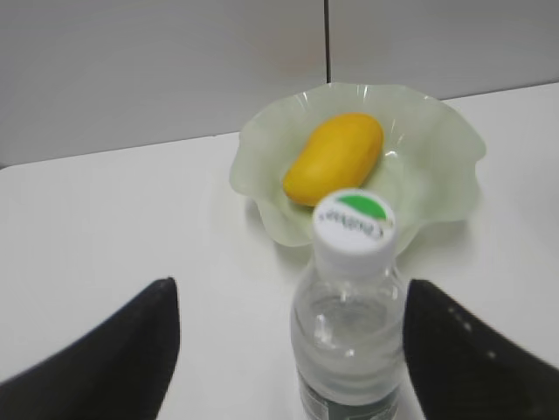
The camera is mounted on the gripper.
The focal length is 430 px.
Q: Suppose you tipped the photo onto its side so its top edge faced right. Which of the mango or the bottle @ 350,299 would sit nearer the left edge?
A: The bottle.
Q: In a 180-degree rotated copy of this photo, is the gripper to the left of the mango?
A: No.
Q: To measure how far the mango is from the gripper, holding the tape's zero end at the mango, which way would the tape run as seen from the camera, right or left?
A: Left.
